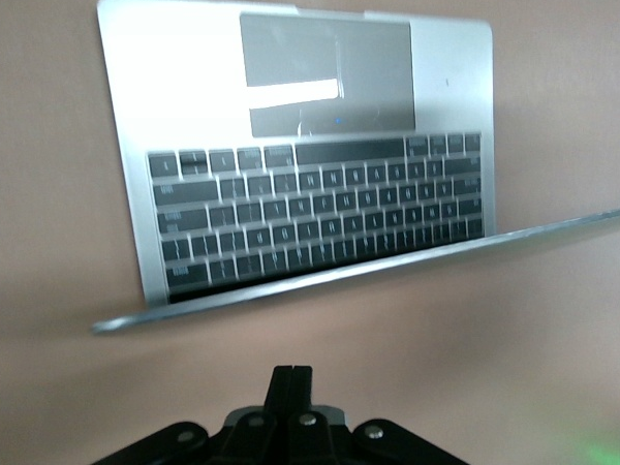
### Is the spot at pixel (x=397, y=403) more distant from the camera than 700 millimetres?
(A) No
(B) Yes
A

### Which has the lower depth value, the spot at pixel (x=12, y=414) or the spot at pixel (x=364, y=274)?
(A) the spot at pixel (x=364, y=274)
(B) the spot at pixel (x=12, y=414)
B

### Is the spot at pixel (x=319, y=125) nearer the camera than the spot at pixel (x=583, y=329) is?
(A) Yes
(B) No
A

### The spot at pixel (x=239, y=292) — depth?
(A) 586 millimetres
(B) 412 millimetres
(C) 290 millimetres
C

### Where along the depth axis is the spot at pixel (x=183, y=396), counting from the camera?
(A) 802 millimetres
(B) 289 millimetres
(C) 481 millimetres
B

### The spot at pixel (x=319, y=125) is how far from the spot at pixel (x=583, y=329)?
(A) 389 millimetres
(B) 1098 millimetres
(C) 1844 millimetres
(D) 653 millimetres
A

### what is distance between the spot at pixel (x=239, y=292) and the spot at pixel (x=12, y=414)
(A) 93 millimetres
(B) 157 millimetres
B

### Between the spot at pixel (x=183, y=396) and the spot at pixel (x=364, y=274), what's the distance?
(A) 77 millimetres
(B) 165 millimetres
B

